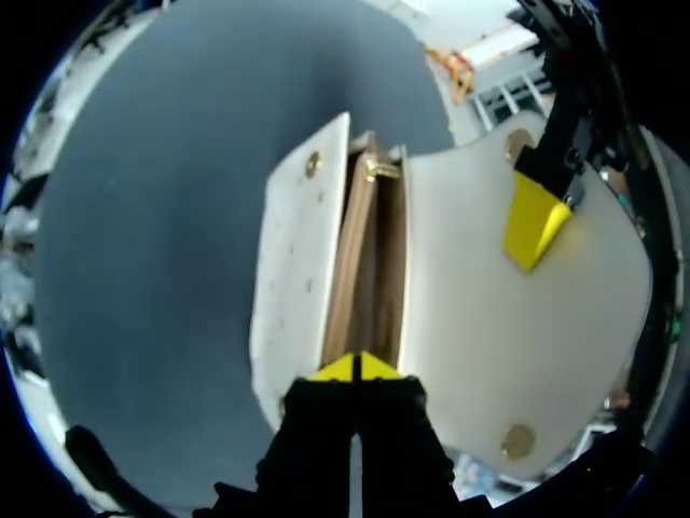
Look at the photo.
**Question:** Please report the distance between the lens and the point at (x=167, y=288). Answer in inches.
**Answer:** 5.9 in

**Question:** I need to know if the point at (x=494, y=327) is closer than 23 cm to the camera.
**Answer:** yes

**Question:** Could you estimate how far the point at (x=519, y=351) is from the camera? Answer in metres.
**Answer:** 0.087 m

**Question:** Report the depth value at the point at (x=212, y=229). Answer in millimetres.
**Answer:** 177 mm

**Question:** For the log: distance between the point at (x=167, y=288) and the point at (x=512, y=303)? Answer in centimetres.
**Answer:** 24.7 cm

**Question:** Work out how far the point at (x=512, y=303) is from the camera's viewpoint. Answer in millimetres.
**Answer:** 93 mm

